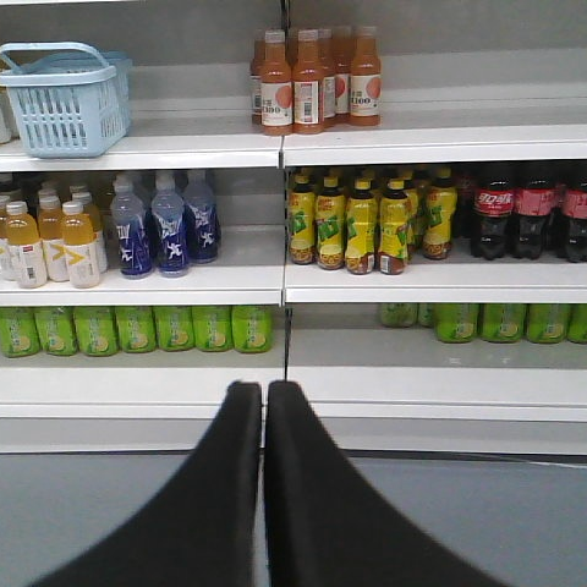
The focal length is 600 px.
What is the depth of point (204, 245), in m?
1.401
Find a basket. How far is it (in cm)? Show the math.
Pixel: (65, 99)
Endpoints: (9, 101), (120, 99)
Apparent size = √((120 − 9)² + (101 − 99)²) = 111 px
Real size ≈ 20.9 cm
Distance from the camera = focal length × real size / apparent size = 600 × 20.9 / 111 = 113.0 cm
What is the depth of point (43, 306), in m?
1.470
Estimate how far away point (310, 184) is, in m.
1.306
